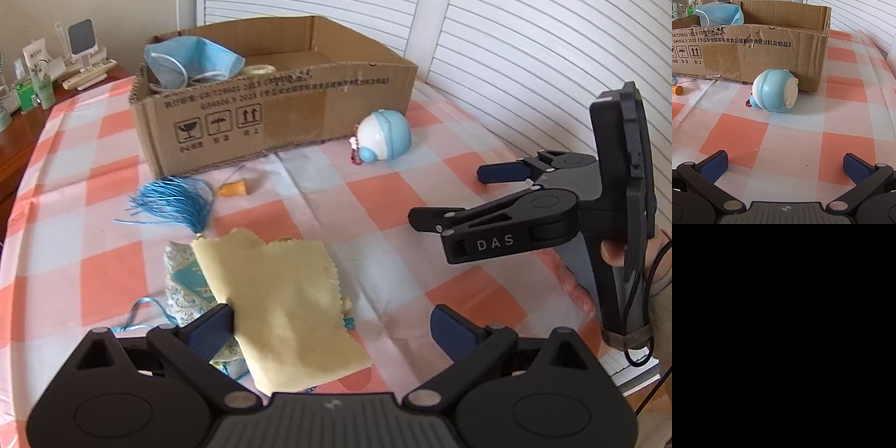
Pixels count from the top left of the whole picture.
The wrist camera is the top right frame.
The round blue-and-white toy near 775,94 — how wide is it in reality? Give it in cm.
~4.7cm

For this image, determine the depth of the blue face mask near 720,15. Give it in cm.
~30.3cm

